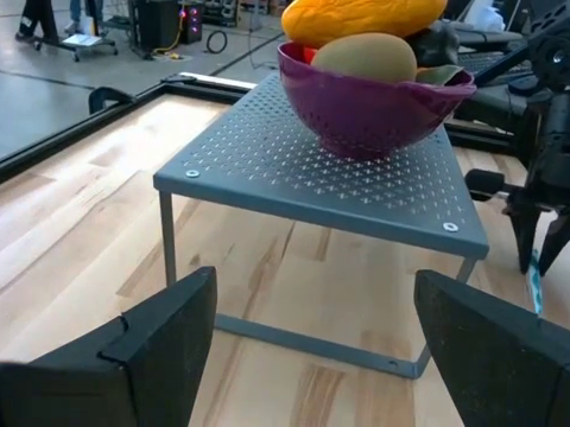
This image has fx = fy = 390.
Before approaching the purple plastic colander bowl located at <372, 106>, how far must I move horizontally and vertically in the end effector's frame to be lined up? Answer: 0.047 m to the right, 0.038 m up.
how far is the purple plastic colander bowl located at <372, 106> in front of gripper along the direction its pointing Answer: 0.163 m.
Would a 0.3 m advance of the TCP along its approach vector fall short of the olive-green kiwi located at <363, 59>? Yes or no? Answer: No.
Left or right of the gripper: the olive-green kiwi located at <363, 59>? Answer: Right.
